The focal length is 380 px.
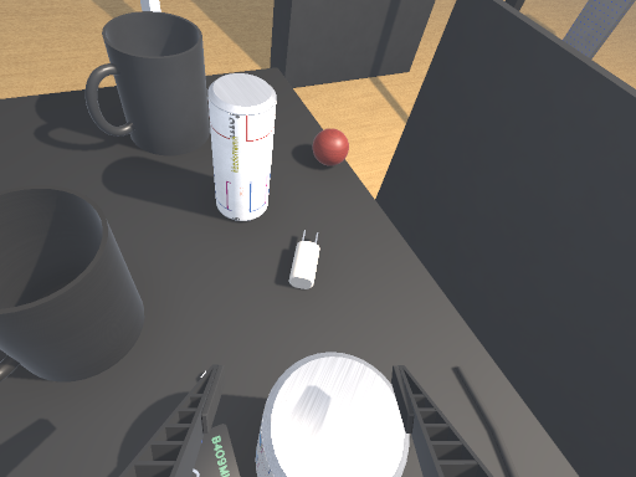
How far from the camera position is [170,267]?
1.137ft

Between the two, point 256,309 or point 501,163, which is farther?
point 501,163

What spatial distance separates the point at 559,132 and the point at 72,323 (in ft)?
2.065

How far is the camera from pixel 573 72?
519mm

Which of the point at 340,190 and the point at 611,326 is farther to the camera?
the point at 611,326

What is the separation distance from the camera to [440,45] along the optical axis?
27.65 inches

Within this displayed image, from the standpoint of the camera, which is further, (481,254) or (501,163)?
(481,254)

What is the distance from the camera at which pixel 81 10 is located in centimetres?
188.4

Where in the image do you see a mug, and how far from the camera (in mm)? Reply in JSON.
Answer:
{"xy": [46, 262], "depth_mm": 292}

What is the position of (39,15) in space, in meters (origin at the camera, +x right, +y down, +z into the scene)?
(-1.307, -1.045, 1.799)

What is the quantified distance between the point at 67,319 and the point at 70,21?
2.172 metres

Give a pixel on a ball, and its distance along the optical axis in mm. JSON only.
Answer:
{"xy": [331, 147], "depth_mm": 429}

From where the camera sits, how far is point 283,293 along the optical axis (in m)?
0.349

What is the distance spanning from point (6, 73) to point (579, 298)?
2018mm

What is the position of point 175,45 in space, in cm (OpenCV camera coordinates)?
(-15.4, -20.9, 41.6)

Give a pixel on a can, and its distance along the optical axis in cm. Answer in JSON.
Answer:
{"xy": [332, 421], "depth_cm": 18.7}

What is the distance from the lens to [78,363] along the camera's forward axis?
0.853 feet

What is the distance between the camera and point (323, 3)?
59.76 inches

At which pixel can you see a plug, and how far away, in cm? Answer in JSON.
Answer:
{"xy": [304, 263], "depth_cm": 34.6}

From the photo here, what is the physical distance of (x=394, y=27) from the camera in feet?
5.794

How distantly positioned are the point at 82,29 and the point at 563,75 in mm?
2050
